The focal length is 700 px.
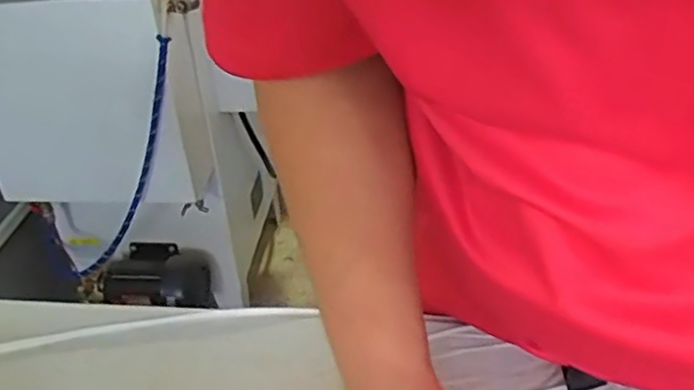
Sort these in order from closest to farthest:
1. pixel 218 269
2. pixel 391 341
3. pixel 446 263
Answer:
pixel 391 341, pixel 446 263, pixel 218 269

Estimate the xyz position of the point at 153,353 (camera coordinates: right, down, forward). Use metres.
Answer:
(-0.138, 0.114, 0.503)

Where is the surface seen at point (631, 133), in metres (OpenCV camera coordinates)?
(0.111, -0.024, 0.274)

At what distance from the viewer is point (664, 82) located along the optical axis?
24.5cm

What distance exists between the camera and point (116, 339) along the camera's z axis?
516 mm

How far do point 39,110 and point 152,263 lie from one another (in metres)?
0.391

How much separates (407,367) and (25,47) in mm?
918

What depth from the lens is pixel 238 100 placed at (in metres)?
1.353

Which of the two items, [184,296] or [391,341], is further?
[184,296]

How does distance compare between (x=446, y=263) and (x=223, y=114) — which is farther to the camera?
(x=223, y=114)

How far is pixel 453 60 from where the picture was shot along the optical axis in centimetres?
28.6

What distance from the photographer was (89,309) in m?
0.545

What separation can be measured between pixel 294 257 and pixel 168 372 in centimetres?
122.5

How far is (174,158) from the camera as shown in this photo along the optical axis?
3.868ft

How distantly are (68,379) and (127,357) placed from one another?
0.041m

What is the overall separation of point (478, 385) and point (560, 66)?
260 millimetres

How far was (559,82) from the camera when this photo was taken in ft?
0.889

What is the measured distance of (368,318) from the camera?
1.171 ft

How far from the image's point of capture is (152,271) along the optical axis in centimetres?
136.4

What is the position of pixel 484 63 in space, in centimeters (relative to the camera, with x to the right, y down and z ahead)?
(5.5, -5.3, 28.1)

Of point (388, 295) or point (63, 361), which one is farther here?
point (63, 361)

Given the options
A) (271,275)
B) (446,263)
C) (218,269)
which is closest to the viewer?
(446,263)

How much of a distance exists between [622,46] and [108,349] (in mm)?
410
